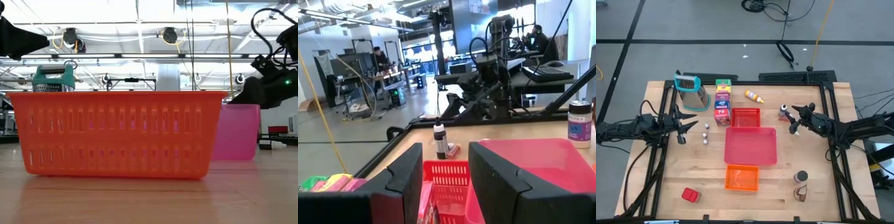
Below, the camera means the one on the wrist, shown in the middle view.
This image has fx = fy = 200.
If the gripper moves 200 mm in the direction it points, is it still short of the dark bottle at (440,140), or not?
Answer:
Yes.
